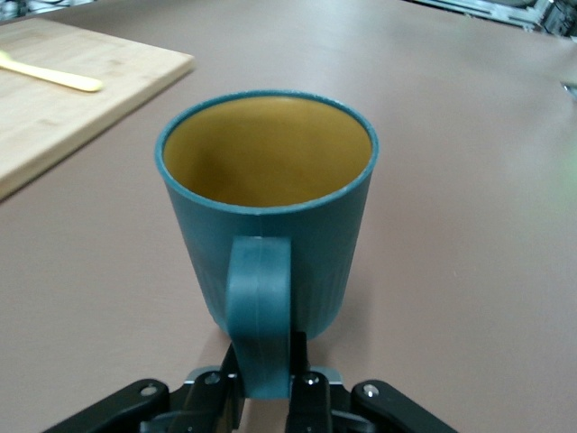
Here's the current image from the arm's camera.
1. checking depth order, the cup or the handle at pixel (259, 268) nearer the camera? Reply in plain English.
Of the cup and the handle at pixel (259, 268), the camera is closer to the handle.
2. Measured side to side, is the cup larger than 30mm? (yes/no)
Yes.
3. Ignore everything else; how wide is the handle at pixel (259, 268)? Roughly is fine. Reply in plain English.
The estimated width of the handle at pixel (259, 268) is 18mm.
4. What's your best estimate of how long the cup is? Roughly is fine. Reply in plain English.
The actual length of the cup is close to 110mm.
